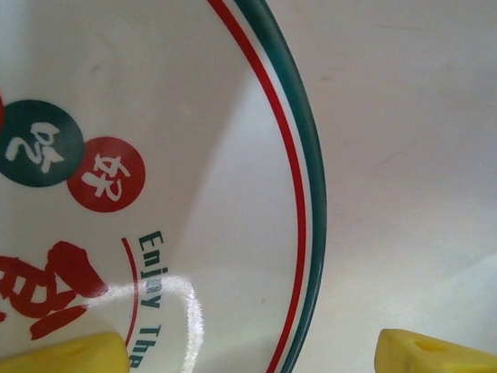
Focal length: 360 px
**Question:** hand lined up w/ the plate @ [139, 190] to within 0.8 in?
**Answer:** No

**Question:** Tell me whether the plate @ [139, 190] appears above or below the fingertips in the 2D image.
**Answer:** Above

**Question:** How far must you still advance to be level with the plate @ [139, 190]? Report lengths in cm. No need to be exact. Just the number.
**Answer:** 1

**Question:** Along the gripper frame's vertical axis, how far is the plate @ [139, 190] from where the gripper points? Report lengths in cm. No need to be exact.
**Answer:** 4 up

